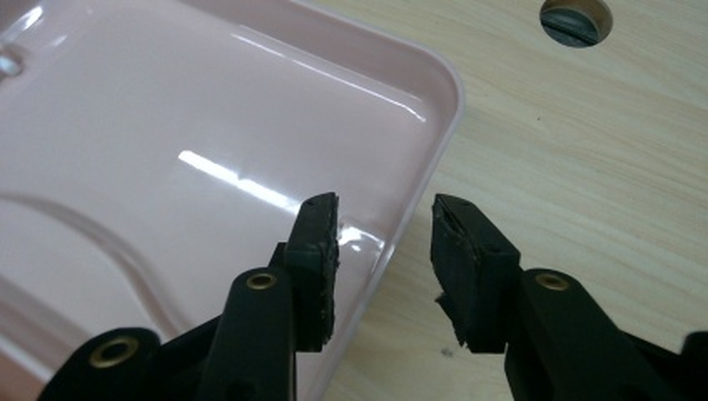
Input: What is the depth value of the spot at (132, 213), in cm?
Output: It's about 23.9 cm away.
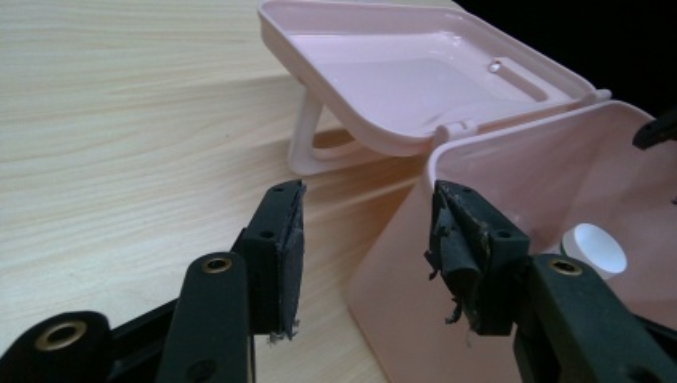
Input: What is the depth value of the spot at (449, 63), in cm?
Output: It's about 30.9 cm away.
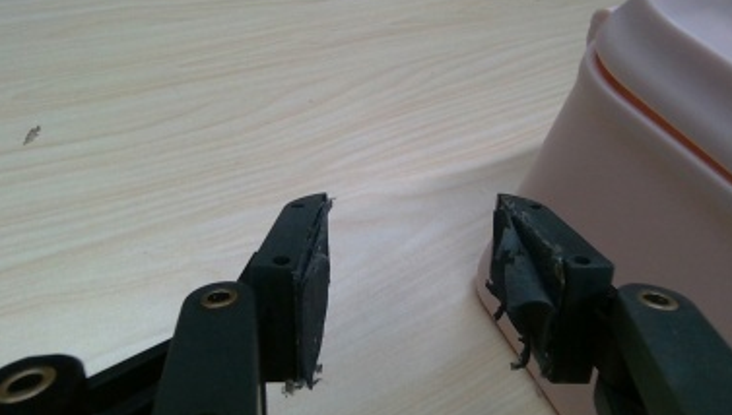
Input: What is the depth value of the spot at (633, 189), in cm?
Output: It's about 11.1 cm away.
